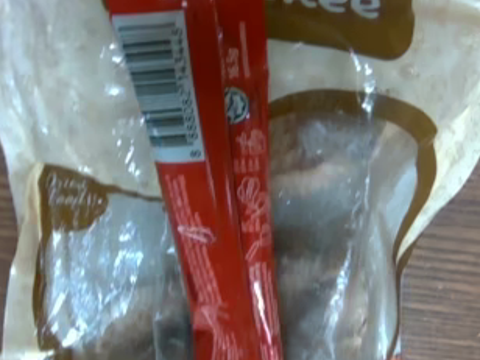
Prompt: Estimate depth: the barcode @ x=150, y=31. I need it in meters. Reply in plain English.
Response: The camera is separated from the barcode @ x=150, y=31 by 0.109m.

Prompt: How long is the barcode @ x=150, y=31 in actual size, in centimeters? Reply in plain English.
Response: The estimated length of the barcode @ x=150, y=31 is 3.2cm.

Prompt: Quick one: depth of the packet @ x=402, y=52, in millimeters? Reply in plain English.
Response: Seen from the camera, the packet @ x=402, y=52 lies at a depth of 116mm.

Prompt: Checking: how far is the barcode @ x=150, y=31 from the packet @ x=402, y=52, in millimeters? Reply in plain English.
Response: The straight-line distance between the barcode @ x=150, y=31 and the packet @ x=402, y=52 is 57mm.

